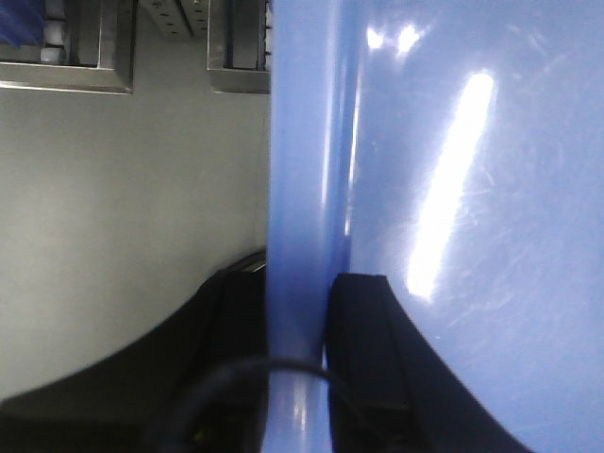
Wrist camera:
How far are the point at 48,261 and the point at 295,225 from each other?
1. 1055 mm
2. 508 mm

1.

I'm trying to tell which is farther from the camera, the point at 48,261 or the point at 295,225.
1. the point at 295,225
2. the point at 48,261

2.

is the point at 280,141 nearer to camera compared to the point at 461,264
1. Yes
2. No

1.

